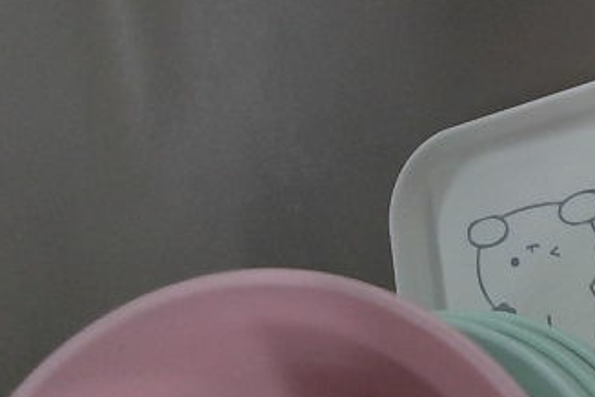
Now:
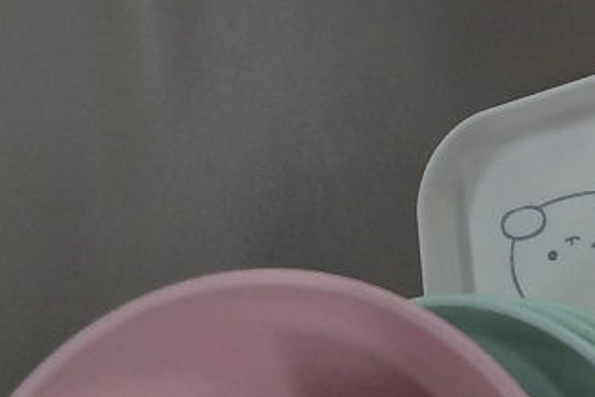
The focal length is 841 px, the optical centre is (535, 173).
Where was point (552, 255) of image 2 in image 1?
[514, 262]
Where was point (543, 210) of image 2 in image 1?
[505, 220]
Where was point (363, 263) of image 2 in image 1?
[340, 269]
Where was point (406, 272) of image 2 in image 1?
[381, 277]
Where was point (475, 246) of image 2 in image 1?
[444, 254]
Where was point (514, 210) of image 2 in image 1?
[479, 220]
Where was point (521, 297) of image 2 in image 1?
[486, 305]
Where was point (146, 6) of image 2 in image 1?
[124, 21]
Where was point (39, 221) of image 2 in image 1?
[29, 229]
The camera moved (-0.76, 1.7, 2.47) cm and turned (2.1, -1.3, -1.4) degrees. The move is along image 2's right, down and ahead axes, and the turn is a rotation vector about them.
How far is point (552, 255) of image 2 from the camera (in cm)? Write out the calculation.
Match in image 1: (514, 262)
Lens distortion: small
Corrected for the turn = (514, 262) rotated by (-2.1, 1.3, 1.4) degrees = (530, 293)
Parallax in y = 293 - 255 = 38 px
Pixels from centre = 293 - 173 = 120 px
Depth = (focal length * move down - pixels from centre * move ahead) / parallax = (841 * 1.7 - 120 * 2.47) / 38 = (1429.7 - 296.4) / 38 = 1133.3 / 38 = 29.8 cm
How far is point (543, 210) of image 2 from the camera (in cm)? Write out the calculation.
Match in image 1: (505, 220)
Lens distortion: small
Corrected for the turn = (505, 220) rotated by (-2.1, 1.3, 1.4) degrees = (523, 250)
Parallax in y = 250 - 210 = 40 px
Pixels from centre = 250 - 173 = 77 px
Depth = (focal length * move down - pixels from centre * move ahead) / parallax = (841 * 1.7 - 77 * 2.47) / 40 = (1429.7 - 190.19) / 40 = 1239.51 / 40 = 31.0 cm
